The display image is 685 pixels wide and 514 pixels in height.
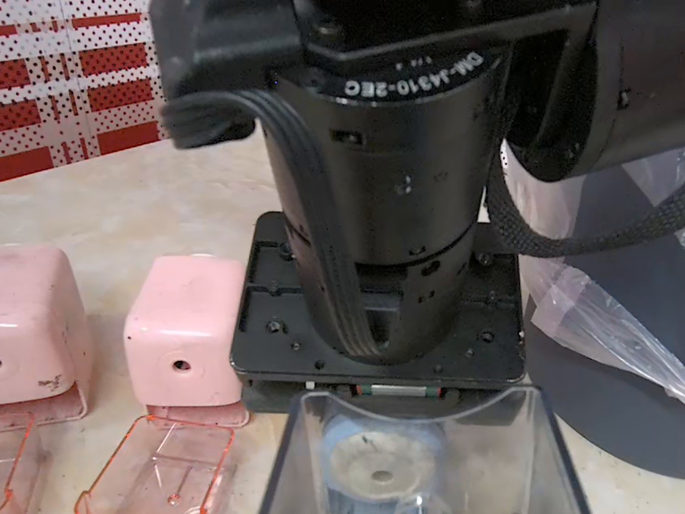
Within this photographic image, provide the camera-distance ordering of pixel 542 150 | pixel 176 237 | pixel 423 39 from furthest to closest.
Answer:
pixel 176 237, pixel 542 150, pixel 423 39

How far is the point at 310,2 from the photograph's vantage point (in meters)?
0.11

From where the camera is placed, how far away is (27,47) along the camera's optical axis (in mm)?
567

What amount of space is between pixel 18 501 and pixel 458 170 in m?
0.26

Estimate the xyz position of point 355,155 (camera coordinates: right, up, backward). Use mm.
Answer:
(4, 19, -116)

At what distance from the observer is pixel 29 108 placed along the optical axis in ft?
1.93

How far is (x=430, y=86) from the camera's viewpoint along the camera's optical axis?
0.11 metres

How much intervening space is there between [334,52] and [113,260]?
1.284 ft

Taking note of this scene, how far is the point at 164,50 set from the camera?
0.395ft

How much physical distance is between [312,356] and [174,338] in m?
0.11

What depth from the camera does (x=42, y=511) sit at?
11.28 inches

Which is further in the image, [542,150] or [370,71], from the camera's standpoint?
[542,150]

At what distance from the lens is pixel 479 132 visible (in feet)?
0.40

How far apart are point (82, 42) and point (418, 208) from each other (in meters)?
0.56

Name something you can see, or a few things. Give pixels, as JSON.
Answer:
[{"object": "sharpener", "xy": [378, 470]}]

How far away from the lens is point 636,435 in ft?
0.99

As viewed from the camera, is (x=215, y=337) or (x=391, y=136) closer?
(x=391, y=136)

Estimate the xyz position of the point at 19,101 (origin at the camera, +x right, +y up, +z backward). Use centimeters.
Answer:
(-29.3, 13.0, -57.8)
